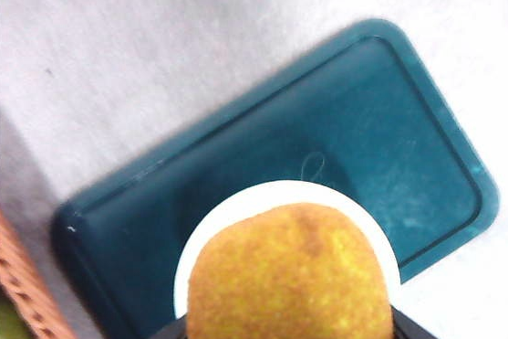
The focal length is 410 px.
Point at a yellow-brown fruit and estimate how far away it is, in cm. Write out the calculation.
Location: (292, 319)
Opposite edges: (186, 319), (391, 319)
Size in pixels = 391 - 186 = 205 px
Actual size: about 5.2 cm
Depth = focal length * actual size / size in pixels = 410 * 5.2 / 205 = 10.4 cm
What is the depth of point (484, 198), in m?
0.286
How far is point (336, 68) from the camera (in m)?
0.287
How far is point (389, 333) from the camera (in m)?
0.104
